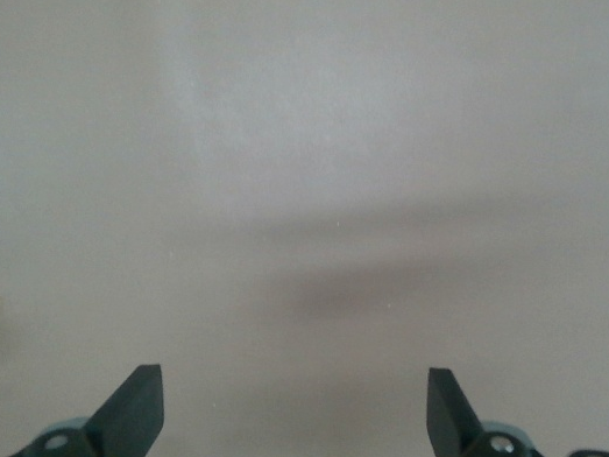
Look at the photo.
How far does the camera sit from the point at (43, 260)?
roughly 56.9 cm
How far does the camera sit from the point at (7, 84)?
roughly 53.6 cm
How far does the camera sit from the point at (233, 260)?
roughly 55.4 cm
How far does the camera sit from the point at (505, 39)?
roughly 49.1 cm
How far does the camera sit from the point at (579, 406)?
roughly 55.5 cm
How far does the camera sit from the point at (12, 124)?
roughly 54.3 cm
Find out if the point at (1, 345) is farther than 30 cm from the camera
yes
